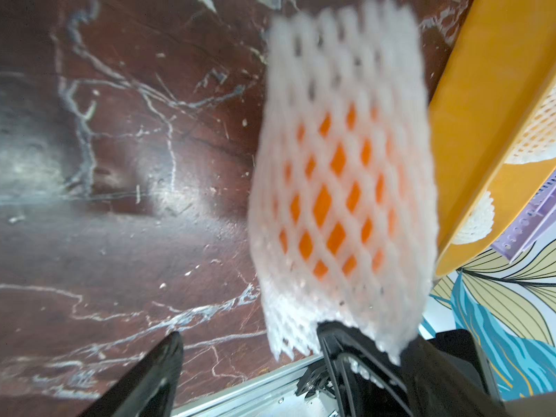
Question: Do you think the surface at [497, 23] or the surface at [509, 316] is closer to the camera?
Answer: the surface at [497, 23]

Question: Compute the depth of the surface at [407, 338] in camera coordinates.
Answer: 8.7 cm

Question: What's the distance to the surface at [45, 168] from the camera position?
Answer: 9.1 cm

